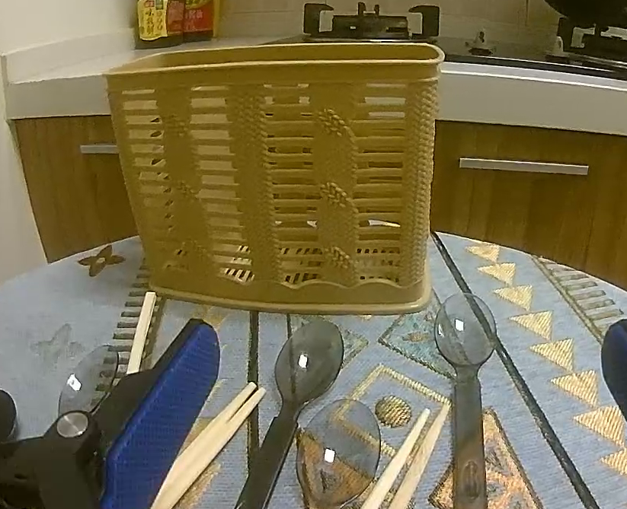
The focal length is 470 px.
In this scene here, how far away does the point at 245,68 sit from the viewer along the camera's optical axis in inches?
8.28

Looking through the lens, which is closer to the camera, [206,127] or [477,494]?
[477,494]

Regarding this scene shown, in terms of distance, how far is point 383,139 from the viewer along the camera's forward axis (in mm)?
220

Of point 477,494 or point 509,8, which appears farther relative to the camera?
point 509,8

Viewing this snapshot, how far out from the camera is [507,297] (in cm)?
27.6

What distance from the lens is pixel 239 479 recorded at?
185 millimetres

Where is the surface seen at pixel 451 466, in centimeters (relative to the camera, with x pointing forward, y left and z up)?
(18.0, -5.4, -9.3)

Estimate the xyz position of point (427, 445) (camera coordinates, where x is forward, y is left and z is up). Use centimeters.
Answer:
(19.3, -4.6, -8.6)

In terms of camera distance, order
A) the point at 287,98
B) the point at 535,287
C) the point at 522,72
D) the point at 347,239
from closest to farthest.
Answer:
the point at 287,98 < the point at 347,239 < the point at 535,287 < the point at 522,72

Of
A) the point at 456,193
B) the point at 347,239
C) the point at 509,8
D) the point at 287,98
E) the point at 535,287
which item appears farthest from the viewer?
the point at 509,8

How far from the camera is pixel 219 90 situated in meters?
0.219

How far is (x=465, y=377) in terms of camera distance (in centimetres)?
22.4

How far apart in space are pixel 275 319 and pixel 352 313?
4.6 centimetres

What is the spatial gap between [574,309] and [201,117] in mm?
244

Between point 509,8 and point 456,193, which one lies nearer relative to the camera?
point 456,193

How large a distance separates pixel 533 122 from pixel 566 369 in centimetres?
29.4

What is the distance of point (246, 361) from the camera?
25.0 cm

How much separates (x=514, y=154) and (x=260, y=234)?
32.0 cm

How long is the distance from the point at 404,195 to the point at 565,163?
305 mm

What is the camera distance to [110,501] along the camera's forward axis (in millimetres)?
66

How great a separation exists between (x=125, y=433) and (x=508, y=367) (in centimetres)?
20.2

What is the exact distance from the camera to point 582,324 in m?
0.243

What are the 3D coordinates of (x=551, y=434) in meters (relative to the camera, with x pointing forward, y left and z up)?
(0.184, -0.104, -0.086)
